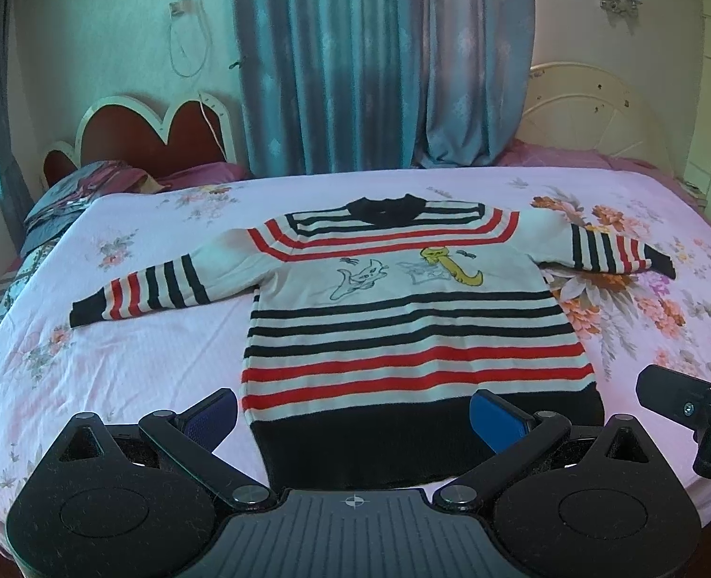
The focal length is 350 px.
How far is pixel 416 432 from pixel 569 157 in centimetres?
201.6

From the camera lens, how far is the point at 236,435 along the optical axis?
0.33m

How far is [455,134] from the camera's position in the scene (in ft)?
5.48

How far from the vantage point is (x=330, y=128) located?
5.574 feet

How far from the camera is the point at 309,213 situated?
2.223 ft

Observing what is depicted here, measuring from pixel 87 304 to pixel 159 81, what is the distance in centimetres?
165.5

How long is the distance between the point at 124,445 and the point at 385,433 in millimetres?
291

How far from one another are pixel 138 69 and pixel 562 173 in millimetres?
2081

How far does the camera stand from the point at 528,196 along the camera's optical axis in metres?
0.74

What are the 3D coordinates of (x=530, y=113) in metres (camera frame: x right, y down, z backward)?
(0.991, -1.012, -1.670)

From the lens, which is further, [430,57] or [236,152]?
[236,152]

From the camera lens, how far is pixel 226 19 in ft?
4.34

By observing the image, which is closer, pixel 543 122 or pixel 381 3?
pixel 381 3

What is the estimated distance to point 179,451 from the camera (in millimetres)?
72

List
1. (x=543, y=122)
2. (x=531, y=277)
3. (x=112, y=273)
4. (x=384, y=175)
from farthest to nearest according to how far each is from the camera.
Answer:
(x=543, y=122) > (x=384, y=175) > (x=112, y=273) > (x=531, y=277)

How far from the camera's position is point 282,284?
519 mm

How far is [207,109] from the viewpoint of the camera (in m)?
1.60

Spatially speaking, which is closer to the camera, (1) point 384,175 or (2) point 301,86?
(1) point 384,175

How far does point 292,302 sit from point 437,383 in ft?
0.76

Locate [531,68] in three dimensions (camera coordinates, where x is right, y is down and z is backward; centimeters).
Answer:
(96.9, -123.3, -150.8)

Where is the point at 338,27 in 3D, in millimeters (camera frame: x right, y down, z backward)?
(-81, -1274, -1384)

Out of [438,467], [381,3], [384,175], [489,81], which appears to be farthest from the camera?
[489,81]

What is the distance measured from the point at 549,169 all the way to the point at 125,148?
6.878ft
